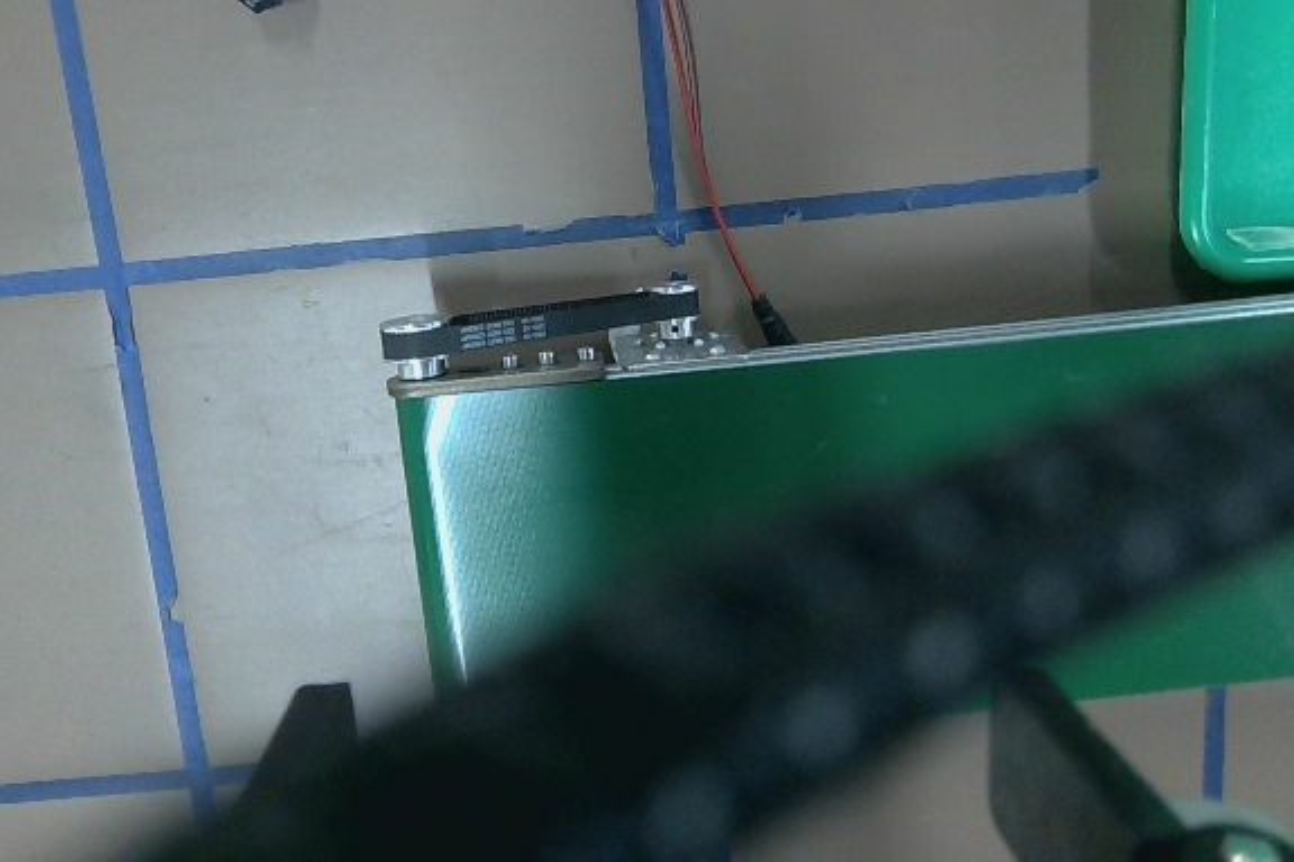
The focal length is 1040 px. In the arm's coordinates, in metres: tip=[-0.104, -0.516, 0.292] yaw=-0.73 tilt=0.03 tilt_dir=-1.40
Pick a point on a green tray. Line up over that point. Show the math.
Green tray: pixel (1236, 171)
Spot straight below the gripper: (603, 400)
Gap right in the picture ≈ 0.273 m
Gap up in the picture ≈ 0.079 m
Picture right, in the arm's axes = (cos(yaw), sin(yaw)) = (cos(-0.73), sin(-0.73)) = (0.745, -0.667)
Picture up, in the arm's axes = (-sin(yaw), cos(yaw)) = (0.667, 0.745)
Move = gap right × picture right + gap up × picture up = 0.273 × (0.745, -0.667) + 0.079 × (0.667, 0.745) = (0.256, -0.123) m
New position = tip + move = (-0.104, -0.516) + (0.256, -0.123) = (0.152, -0.639) m
Length of the move = √(0.256² + (-0.123)²) = 0.284 m
Lined up to begin with (within 0.02 m)? 0.284 ≥ 0.02, so no
